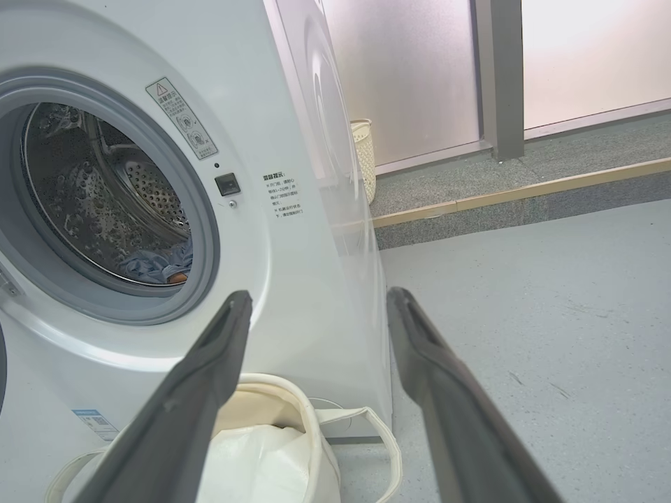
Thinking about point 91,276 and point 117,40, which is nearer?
point 117,40

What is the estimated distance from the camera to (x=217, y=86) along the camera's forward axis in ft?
0.981

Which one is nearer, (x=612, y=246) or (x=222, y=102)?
(x=222, y=102)

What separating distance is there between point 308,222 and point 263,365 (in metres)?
0.242

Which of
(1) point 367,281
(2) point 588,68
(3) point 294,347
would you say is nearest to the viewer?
(3) point 294,347

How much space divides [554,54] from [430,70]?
388mm

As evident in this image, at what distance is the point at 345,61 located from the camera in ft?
3.766

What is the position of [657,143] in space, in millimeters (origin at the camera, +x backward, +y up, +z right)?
(-991, 308, 915)

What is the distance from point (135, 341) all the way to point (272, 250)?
0.309 m

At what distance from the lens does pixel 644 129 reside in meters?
1.080

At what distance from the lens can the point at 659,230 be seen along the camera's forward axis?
2.815 ft

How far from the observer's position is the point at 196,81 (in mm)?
298

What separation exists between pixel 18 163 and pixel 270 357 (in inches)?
17.21

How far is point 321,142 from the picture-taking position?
0.385m

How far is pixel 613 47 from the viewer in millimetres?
1078

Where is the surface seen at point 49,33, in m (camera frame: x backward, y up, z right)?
(-0.293, 0.201, -0.263)

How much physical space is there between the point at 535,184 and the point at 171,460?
1114 mm

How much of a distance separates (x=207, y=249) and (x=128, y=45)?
21.8 cm

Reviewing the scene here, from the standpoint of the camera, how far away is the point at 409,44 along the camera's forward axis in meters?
1.120

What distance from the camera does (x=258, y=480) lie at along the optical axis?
460 mm

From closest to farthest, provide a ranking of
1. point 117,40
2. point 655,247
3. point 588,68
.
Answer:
point 117,40, point 655,247, point 588,68

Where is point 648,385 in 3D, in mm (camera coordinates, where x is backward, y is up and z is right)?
(-553, -214, 498)

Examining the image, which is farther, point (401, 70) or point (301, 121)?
point (401, 70)
